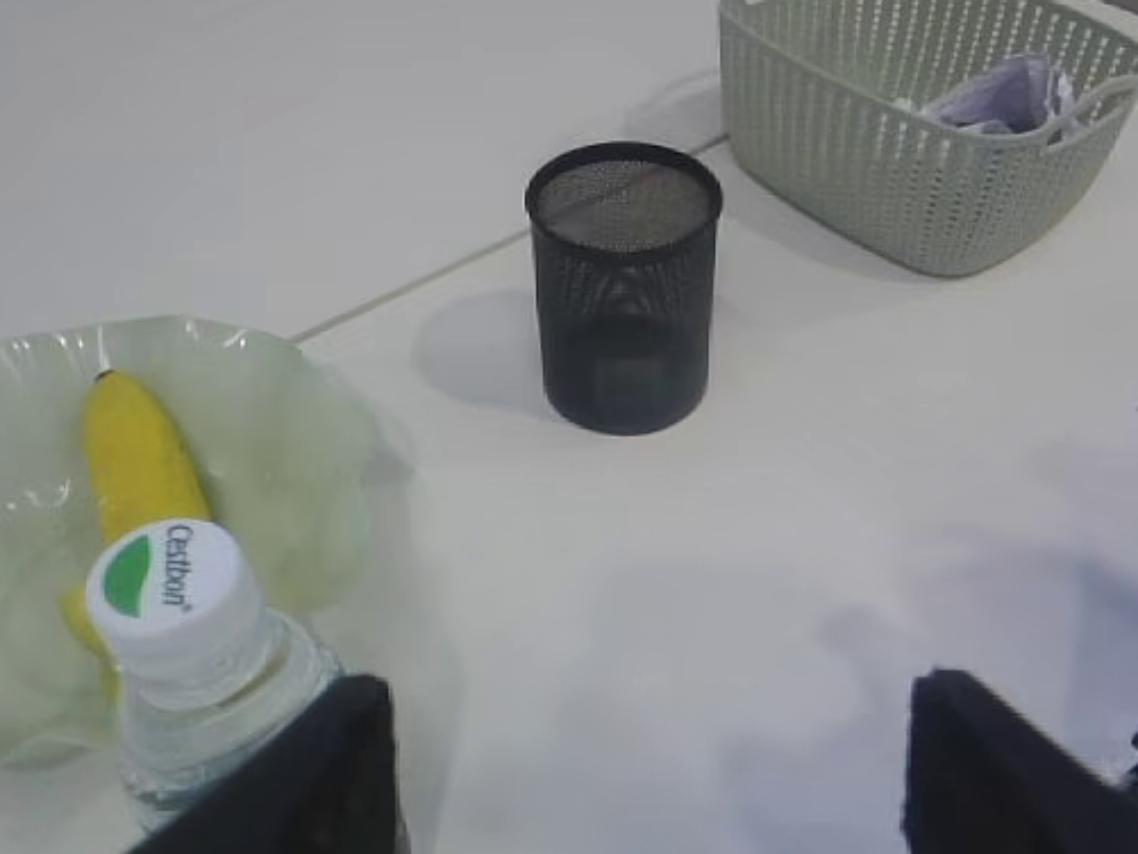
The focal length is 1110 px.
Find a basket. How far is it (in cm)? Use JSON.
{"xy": [880, 166], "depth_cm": 57.0}
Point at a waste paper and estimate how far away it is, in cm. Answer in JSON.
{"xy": [1005, 94], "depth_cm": 60.3}
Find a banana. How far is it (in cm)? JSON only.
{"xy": [137, 462], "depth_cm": 44.2}
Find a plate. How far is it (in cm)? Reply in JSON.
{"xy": [335, 416], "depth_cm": 45.0}
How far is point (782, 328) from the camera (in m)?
0.575
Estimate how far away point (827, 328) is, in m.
0.575
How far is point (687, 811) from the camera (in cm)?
38.7
